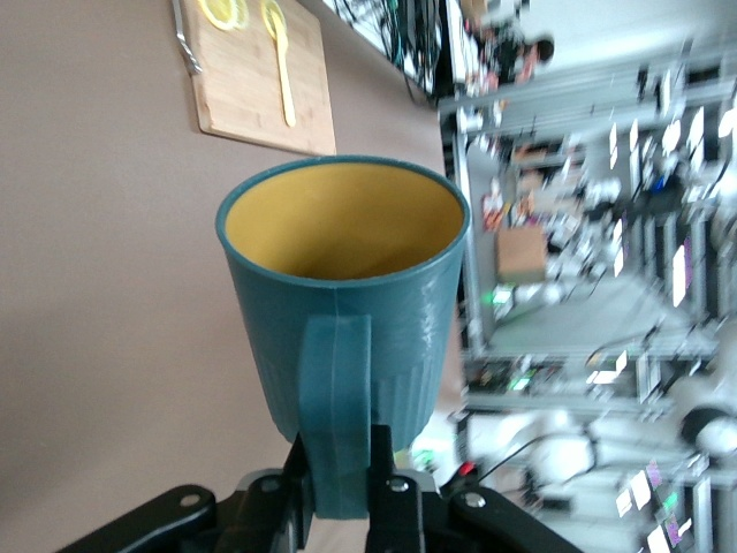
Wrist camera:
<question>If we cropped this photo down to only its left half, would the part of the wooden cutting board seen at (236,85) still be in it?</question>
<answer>yes</answer>
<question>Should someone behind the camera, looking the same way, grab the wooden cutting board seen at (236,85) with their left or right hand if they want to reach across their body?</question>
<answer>right</answer>
